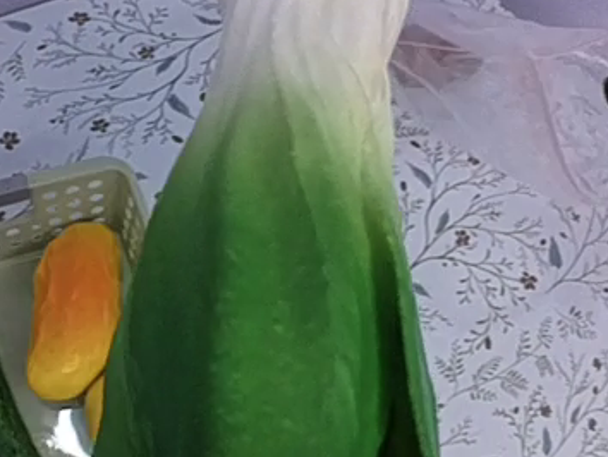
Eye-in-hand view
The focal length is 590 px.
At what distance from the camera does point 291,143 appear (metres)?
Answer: Roughly 0.10 metres.
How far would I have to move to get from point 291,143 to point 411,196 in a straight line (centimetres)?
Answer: Roughly 41 centimetres in a straight line.
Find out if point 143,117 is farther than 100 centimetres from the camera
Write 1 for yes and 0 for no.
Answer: 0
